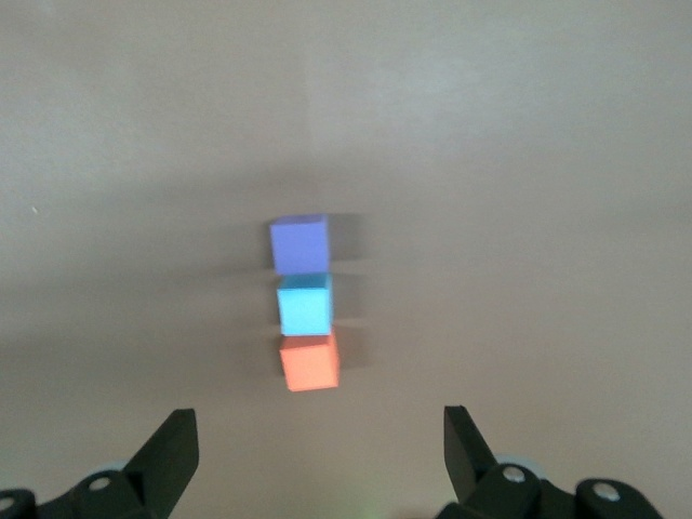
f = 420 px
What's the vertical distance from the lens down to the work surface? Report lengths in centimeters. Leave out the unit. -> 53
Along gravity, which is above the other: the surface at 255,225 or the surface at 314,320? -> surface at 314,320
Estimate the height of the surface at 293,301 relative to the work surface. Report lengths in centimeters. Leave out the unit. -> 6
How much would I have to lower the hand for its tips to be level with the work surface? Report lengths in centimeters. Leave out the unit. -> 39
